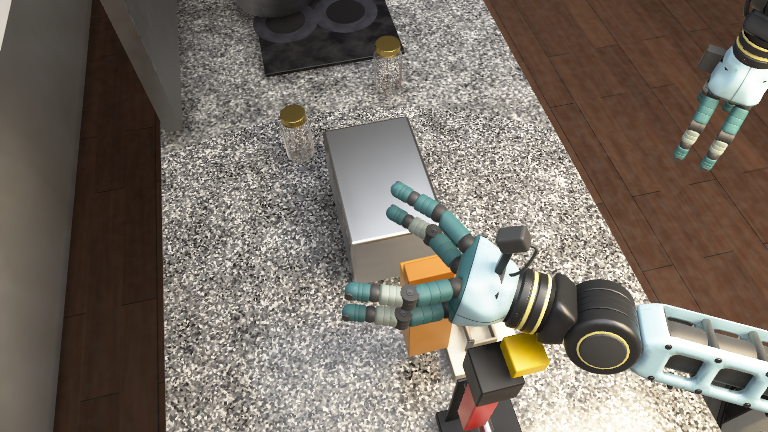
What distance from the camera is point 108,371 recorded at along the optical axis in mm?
1938

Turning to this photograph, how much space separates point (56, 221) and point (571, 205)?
1930mm

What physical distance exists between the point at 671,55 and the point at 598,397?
2412mm

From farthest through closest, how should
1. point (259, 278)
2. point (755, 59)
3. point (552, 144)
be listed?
point (552, 144)
point (259, 278)
point (755, 59)

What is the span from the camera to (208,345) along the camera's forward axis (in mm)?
1035

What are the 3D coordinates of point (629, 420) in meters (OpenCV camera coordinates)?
(0.421, 0.350, 0.950)

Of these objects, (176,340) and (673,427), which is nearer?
(673,427)

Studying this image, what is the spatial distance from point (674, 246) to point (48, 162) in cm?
249.2

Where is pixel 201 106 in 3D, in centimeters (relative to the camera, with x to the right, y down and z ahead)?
(-45.4, -27.3, 138.1)

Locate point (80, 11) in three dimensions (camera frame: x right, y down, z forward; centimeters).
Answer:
(-158.7, -106.9, 290.1)

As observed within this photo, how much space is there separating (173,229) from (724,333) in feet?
6.210

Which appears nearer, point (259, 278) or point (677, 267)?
point (259, 278)

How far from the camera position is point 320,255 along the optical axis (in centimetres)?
113.9

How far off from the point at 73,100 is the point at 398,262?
2.193 m

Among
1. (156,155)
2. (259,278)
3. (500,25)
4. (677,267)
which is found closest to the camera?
(259,278)

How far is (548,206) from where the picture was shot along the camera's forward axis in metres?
1.200

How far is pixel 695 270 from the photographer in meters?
2.128

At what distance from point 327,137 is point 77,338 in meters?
1.471

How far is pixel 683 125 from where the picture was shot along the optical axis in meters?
2.544

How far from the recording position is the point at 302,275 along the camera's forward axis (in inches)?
43.85

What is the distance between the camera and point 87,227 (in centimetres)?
227.4

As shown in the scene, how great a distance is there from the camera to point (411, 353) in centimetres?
92.8

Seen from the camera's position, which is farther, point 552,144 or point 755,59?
point 552,144
